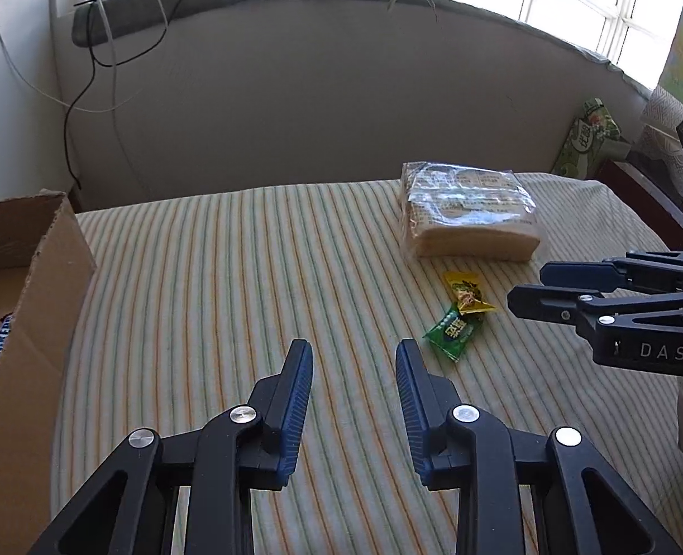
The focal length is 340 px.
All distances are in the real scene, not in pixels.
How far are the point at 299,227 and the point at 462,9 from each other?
56.0 cm

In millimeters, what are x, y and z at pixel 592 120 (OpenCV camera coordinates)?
(660, -408, 657)

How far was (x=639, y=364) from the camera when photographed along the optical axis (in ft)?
0.303

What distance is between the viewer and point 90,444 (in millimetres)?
131

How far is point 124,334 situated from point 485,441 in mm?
200

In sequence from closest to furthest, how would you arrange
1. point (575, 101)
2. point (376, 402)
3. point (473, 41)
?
point (376, 402) < point (473, 41) < point (575, 101)

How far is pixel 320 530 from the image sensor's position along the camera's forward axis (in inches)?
4.88

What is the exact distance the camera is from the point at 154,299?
19.9cm

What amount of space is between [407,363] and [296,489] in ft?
0.306

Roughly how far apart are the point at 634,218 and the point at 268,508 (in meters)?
0.496

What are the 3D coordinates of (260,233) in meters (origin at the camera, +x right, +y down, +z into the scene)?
(-0.060, -0.032, 0.249)

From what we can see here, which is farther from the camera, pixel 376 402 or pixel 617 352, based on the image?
pixel 376 402

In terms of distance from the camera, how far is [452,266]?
247 mm

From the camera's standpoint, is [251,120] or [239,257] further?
[251,120]

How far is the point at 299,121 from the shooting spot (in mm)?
560

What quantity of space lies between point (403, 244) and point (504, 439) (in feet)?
0.666

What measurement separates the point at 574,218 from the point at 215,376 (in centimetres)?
37.0

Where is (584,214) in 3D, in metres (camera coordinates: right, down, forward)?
(0.280, -0.070, 0.320)

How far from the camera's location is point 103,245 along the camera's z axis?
8.82 inches

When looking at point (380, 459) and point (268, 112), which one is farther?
point (268, 112)

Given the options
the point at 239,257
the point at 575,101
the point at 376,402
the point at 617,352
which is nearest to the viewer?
the point at 617,352

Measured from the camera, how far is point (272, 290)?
0.216 m

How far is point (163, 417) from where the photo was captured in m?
0.151
